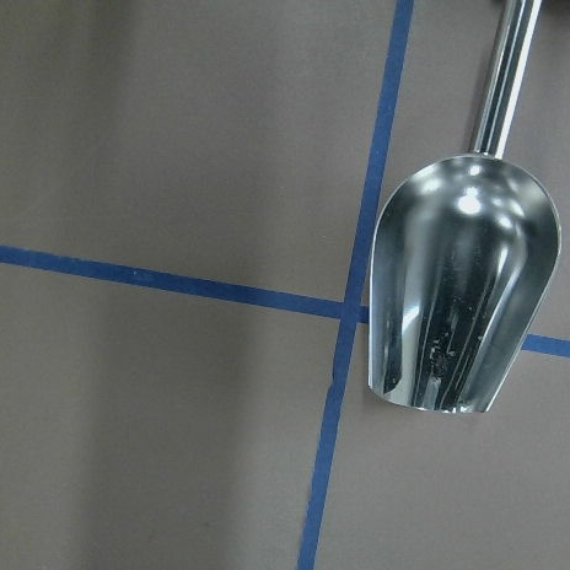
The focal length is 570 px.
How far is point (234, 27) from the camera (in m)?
0.323
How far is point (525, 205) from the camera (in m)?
0.293
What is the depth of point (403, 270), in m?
0.307
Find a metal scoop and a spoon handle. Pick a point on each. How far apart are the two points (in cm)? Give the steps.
Metal scoop: pixel (466, 251), depth ≈ 30.2 cm
Spoon handle: pixel (495, 101), depth ≈ 28.5 cm
Gap in the image plane ≈ 7.5 cm
Depth gap = 30.2 − 28.5 = 1.7 cm
Straight-line distance = √(gap in the image plane² + depth gap²) = √(7.5² + 1.7²) = 7.7 cm
